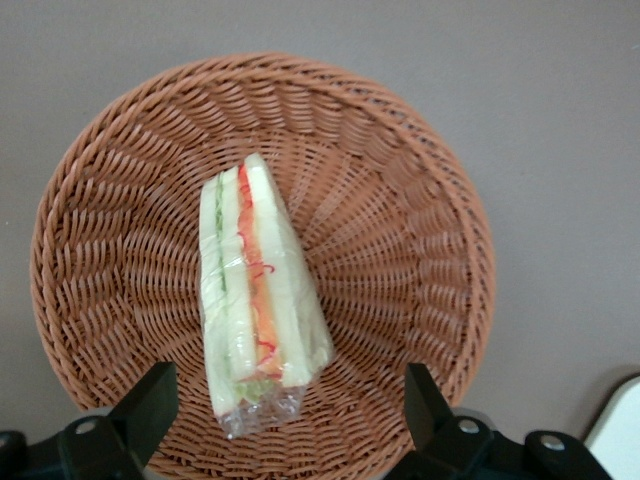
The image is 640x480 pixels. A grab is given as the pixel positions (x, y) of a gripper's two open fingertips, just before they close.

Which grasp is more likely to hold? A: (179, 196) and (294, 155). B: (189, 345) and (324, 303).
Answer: B

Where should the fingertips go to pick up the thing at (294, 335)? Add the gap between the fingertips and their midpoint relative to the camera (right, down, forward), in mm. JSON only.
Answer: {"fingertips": [[182, 337], [326, 291]], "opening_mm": 79, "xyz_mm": [-36, 36, 201]}

